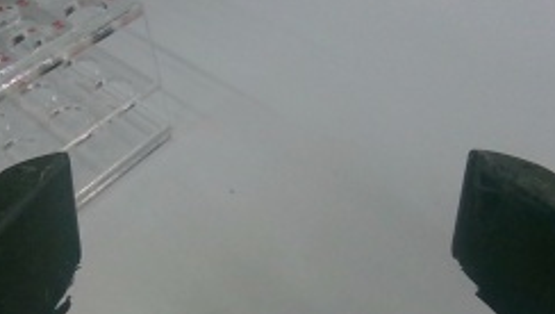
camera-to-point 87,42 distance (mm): 172
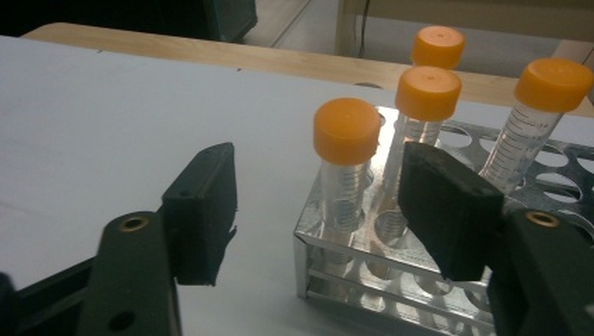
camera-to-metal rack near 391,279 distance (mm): 139
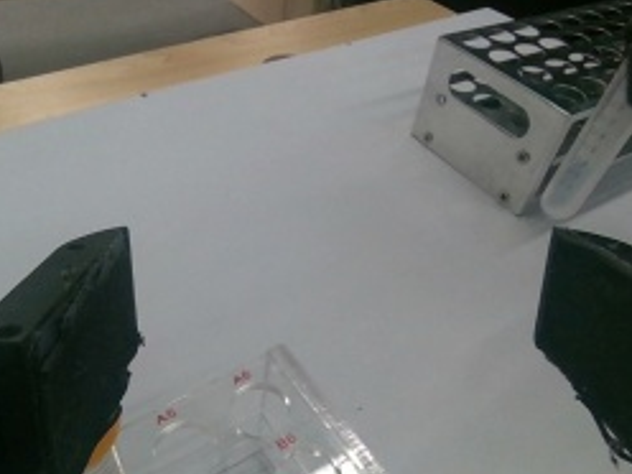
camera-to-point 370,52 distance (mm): 503
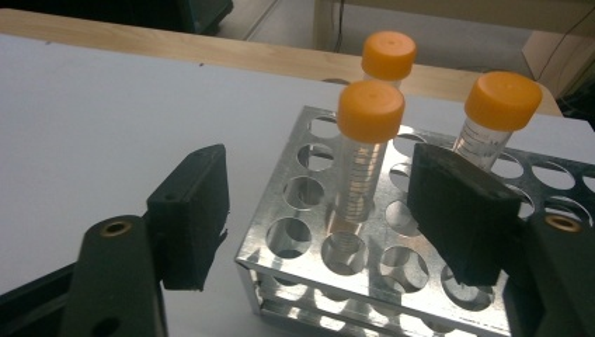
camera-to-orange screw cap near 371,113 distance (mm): 91
